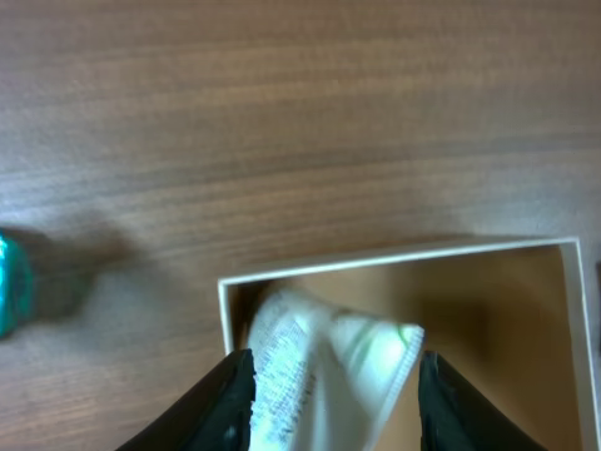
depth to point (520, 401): 267 millimetres.
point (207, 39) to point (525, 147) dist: 253 millimetres.
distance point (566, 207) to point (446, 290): 123 millimetres.
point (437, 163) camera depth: 301 millimetres.
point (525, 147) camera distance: 306 millimetres.
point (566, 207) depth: 308 millimetres.
